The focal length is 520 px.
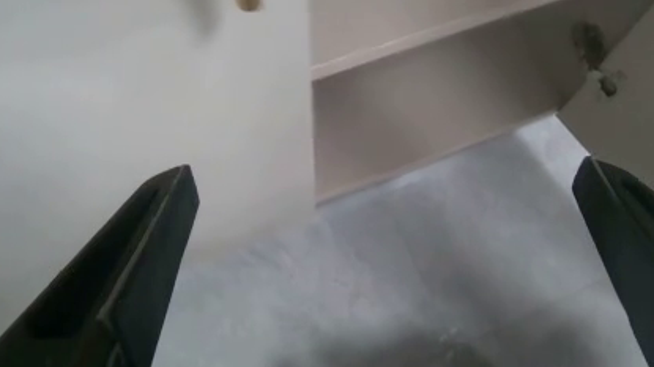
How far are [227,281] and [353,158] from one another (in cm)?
25.4

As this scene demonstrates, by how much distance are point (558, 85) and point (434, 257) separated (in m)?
0.300

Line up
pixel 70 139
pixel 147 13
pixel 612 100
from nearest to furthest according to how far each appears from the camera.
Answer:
pixel 147 13 → pixel 70 139 → pixel 612 100

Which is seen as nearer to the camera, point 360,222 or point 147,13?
point 147,13

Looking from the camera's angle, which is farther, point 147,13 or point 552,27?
point 552,27

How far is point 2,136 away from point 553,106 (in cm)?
65.7

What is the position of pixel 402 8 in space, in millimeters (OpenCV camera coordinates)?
(62, -142, 420)

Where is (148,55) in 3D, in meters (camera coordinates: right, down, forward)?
(-0.093, -0.067, 0.277)

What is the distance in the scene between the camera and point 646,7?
53.0cm

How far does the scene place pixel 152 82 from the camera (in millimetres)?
296

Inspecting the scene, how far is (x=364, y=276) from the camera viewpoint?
74.6cm

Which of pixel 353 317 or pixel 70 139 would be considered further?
pixel 353 317

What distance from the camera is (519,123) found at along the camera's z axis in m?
0.705

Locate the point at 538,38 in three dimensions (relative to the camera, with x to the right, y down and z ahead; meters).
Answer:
(0.297, -0.204, 0.716)

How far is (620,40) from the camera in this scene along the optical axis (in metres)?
0.579

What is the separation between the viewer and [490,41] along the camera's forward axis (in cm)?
74.4

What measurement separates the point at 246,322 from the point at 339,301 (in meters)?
0.133

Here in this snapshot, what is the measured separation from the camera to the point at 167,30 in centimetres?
26.6

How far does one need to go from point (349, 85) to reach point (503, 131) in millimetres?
222

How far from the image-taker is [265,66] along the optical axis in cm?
33.1

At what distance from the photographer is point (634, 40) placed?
55.3 centimetres

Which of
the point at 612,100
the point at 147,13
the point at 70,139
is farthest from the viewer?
the point at 612,100

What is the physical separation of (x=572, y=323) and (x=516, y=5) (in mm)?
499
